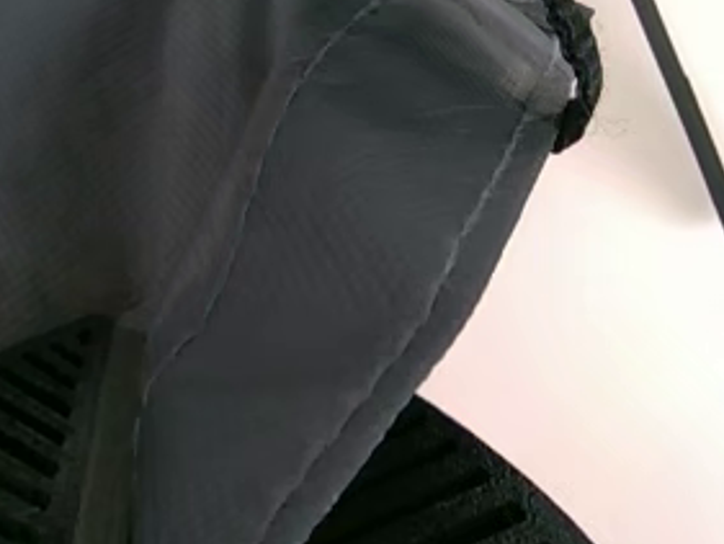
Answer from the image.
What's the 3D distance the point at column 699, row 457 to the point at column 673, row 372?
That's roughly 38 mm.
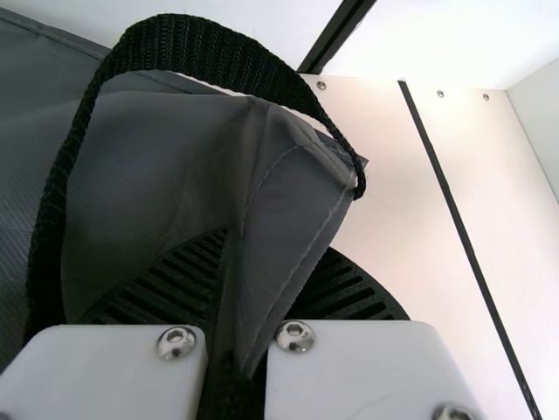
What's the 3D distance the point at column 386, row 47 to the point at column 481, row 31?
That's roughly 151 mm.
